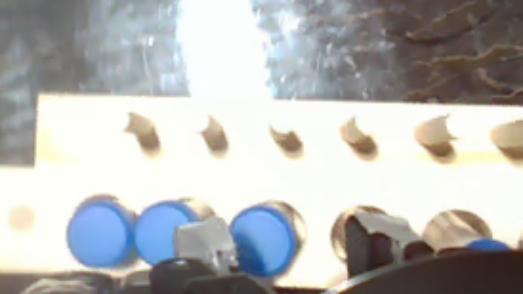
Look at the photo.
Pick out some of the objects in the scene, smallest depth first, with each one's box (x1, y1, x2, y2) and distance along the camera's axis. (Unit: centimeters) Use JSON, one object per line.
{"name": "blue round cap", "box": [229, 204, 300, 277], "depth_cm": 25.8}
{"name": "blue round cap", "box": [134, 200, 199, 265], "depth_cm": 26.5}
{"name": "blue round cap", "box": [67, 199, 134, 269], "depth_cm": 26.7}

